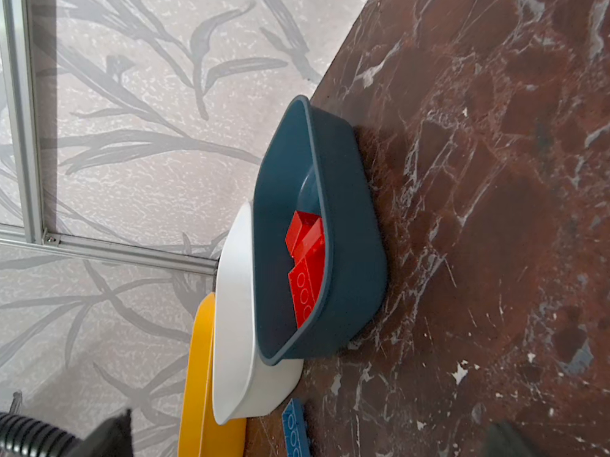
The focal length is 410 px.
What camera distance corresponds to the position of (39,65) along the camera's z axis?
57.8cm

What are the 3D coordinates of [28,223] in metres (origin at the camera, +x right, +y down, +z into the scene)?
(-0.563, -0.012, 0.837)

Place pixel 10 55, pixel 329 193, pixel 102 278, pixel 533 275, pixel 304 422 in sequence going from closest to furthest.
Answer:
pixel 533 275 → pixel 329 193 → pixel 304 422 → pixel 10 55 → pixel 102 278

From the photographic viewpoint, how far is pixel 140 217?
897 millimetres

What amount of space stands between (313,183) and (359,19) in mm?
193

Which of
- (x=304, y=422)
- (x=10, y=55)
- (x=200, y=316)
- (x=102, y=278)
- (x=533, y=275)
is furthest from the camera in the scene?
(x=102, y=278)

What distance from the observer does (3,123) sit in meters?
0.66

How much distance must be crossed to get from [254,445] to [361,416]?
0.27 m

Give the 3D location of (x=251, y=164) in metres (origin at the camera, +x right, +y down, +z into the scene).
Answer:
(-0.101, -0.114, 0.773)

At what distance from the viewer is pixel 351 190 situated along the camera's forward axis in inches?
14.21

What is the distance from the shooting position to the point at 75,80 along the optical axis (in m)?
0.60

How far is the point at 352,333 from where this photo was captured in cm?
35.9

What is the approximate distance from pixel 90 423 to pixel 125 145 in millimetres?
514

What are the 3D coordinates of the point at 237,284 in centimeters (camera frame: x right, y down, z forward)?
(-10.4, 7.9, 64.0)

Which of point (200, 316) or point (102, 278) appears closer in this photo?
point (200, 316)

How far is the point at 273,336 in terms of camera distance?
0.42 m

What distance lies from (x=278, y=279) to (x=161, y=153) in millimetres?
400

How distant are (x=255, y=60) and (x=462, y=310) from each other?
0.46 meters

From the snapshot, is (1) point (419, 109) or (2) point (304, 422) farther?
(2) point (304, 422)

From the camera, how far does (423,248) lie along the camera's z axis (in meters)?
0.31

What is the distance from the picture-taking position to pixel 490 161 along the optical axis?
266 mm

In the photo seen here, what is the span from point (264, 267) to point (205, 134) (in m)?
0.33

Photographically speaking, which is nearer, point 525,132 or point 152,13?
point 525,132
